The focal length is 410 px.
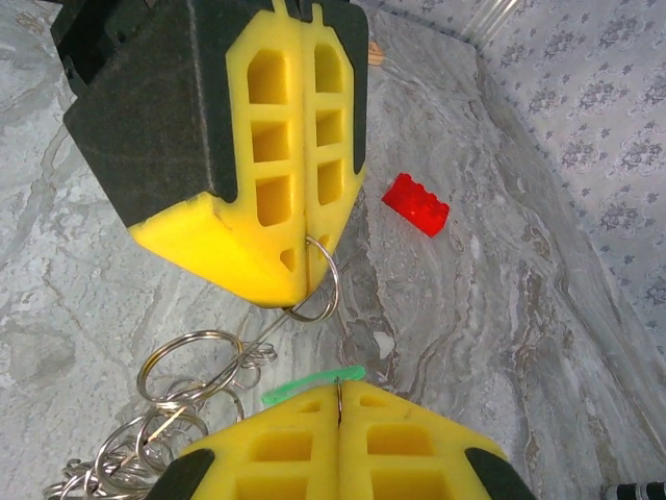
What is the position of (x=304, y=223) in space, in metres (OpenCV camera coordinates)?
(-0.007, -0.006, 0.094)

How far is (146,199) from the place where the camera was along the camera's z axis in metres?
0.083

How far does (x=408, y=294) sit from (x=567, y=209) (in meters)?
0.369

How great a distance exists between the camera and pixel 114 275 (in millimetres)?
248

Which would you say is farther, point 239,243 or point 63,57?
point 63,57

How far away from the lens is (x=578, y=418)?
0.373 m

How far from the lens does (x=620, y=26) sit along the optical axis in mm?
575

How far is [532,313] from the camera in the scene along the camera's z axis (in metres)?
0.421

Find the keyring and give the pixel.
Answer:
[321, 279]

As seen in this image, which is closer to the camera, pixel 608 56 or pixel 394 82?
pixel 394 82

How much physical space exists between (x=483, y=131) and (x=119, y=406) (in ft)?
1.830

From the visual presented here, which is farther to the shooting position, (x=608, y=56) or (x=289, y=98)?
(x=608, y=56)

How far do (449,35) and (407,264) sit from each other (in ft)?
1.925

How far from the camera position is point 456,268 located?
0.401 meters

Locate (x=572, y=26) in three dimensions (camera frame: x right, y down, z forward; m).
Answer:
(0.375, -0.352, 0.632)

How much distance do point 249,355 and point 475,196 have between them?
34.3 centimetres

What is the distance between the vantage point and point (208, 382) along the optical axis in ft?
0.757

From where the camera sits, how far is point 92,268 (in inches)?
9.60
